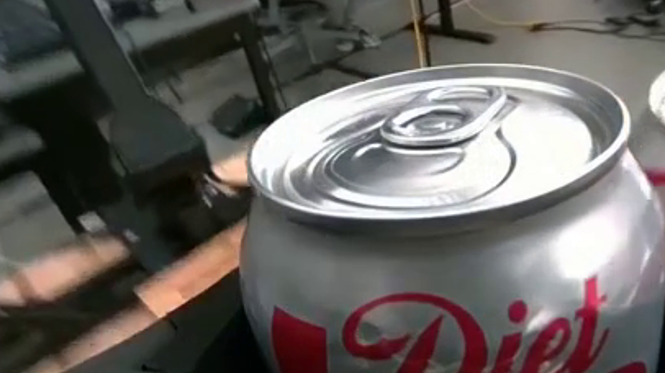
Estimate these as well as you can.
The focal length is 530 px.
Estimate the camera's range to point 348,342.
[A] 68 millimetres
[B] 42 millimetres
[A] 68 millimetres
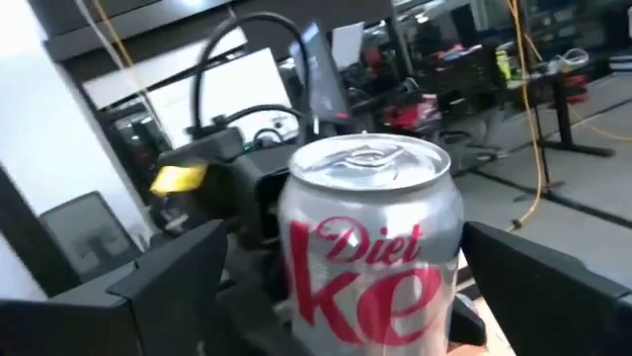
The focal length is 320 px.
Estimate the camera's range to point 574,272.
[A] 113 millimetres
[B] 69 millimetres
[B] 69 millimetres
